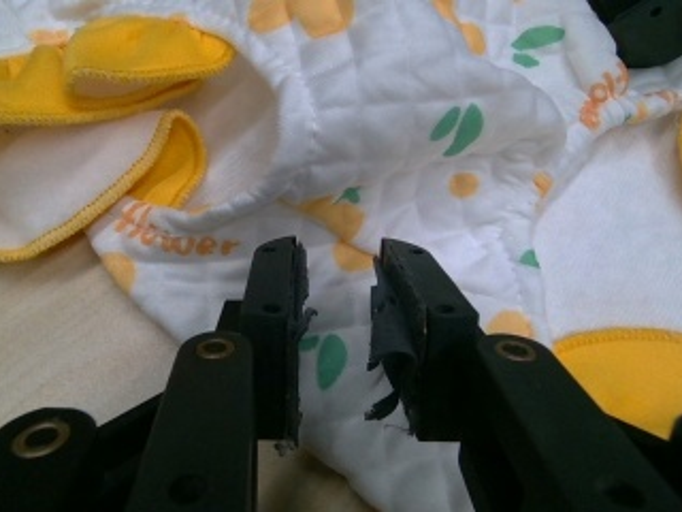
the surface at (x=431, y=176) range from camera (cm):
11.8
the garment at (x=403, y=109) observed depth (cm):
9.7
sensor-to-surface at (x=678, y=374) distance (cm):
11.5
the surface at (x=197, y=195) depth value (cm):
11.4
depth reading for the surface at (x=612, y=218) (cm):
13.5
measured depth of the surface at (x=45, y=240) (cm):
10.0
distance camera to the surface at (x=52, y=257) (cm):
11.1
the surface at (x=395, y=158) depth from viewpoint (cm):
10.1
